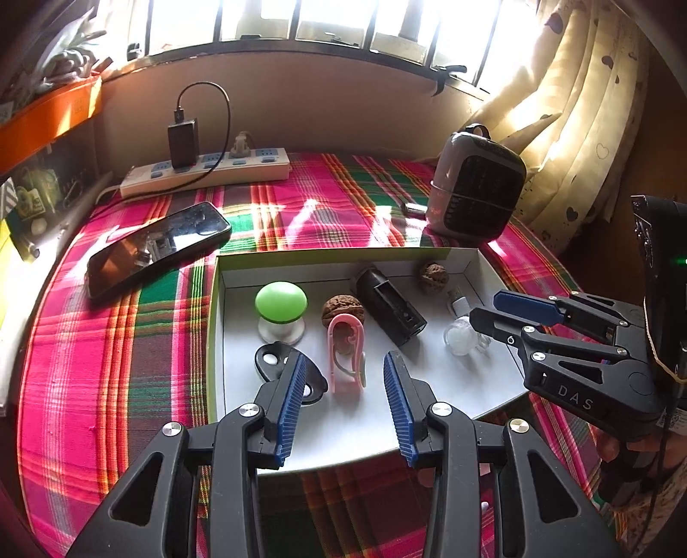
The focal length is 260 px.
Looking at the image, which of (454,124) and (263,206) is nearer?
(263,206)

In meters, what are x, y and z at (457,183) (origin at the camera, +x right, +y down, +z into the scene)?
(0.125, -0.119, 0.253)

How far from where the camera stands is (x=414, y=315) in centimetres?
19.0

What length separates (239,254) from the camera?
181 millimetres

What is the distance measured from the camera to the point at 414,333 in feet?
0.627

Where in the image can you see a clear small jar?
[459, 338]

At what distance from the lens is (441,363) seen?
0.623 feet

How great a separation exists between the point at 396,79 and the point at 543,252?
16.86 inches

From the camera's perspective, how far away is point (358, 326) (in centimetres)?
16.0

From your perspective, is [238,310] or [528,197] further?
[528,197]

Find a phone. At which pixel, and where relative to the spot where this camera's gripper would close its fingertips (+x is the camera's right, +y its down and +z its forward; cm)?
(159, 246), offset (-17.6, -7.8, 7.6)

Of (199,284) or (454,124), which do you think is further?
(454,124)

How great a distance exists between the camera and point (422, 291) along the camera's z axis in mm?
236

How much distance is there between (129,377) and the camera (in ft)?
0.444

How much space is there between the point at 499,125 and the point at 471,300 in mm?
472

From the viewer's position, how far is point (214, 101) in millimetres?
340

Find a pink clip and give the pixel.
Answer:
(348, 356)

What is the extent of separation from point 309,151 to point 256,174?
0.192 meters

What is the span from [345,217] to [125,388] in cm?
27.7

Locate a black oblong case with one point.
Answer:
[392, 306]

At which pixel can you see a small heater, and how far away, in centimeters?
(476, 186), 25.4 centimeters

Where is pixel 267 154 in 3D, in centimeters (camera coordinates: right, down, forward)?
(-11.2, -20.3, 34.3)

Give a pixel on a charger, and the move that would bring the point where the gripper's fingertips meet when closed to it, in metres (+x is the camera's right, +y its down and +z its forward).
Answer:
(184, 144), offset (-0.216, -0.235, 0.140)
